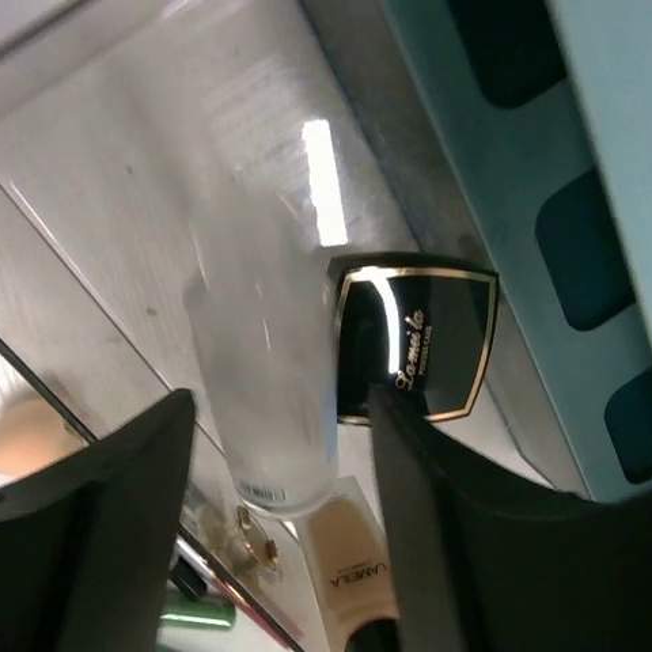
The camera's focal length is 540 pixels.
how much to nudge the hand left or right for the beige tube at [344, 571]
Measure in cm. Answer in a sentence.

Relative to the jaws, the side-to-side position of the beige tube at [344, 571] is 2.1cm to the right.

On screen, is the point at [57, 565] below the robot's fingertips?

Yes.

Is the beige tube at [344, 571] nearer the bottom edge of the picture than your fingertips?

Yes.

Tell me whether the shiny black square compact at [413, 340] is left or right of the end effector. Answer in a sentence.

The shiny black square compact at [413, 340] lies to the gripper's right.

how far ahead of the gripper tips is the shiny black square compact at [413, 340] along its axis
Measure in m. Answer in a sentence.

Projected onto the approach axis, the distance from the fingertips to the shiny black square compact at [413, 340] comes to 0.044m.

